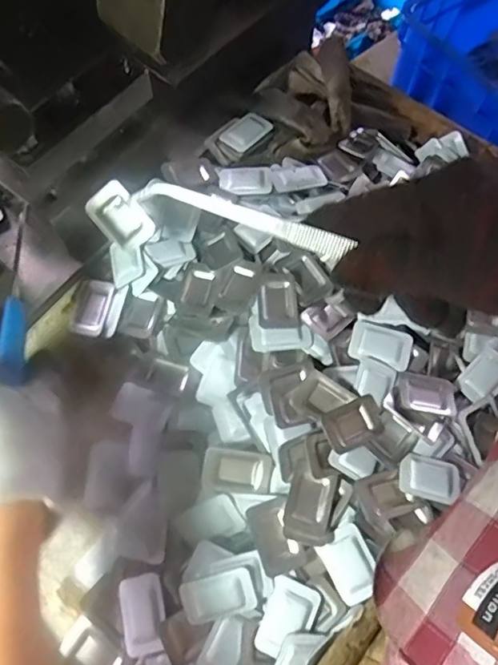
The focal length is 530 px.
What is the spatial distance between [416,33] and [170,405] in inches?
19.75

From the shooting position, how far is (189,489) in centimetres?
33.5

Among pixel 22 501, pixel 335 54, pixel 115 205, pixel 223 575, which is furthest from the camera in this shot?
pixel 335 54

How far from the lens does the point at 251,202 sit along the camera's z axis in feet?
1.31

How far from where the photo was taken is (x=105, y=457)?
13.77 inches

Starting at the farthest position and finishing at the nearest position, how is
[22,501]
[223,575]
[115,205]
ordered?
[115,205]
[223,575]
[22,501]

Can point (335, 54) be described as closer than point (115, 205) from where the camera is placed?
No

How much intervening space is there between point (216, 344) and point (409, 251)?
140 mm

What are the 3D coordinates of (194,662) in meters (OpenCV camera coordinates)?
(-0.030, 0.183, 0.295)

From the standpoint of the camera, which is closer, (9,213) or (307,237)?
(307,237)

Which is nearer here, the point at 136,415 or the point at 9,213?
the point at 136,415

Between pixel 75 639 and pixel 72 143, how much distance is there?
0.30 meters

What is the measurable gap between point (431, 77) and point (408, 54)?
3.9 cm

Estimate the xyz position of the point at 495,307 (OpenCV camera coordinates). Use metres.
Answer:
(0.127, -0.013, 0.273)

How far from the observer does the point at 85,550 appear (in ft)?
1.08

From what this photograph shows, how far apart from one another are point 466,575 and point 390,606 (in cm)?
4.2

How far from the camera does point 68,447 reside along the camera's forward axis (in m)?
0.35

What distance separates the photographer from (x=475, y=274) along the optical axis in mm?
264

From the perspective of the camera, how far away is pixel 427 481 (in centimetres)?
32.3

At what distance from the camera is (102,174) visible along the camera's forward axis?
0.37 meters

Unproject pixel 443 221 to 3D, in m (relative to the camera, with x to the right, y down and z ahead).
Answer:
(0.097, -0.055, 0.264)

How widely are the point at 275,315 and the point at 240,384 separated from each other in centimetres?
5.2

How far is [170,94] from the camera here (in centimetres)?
41.8
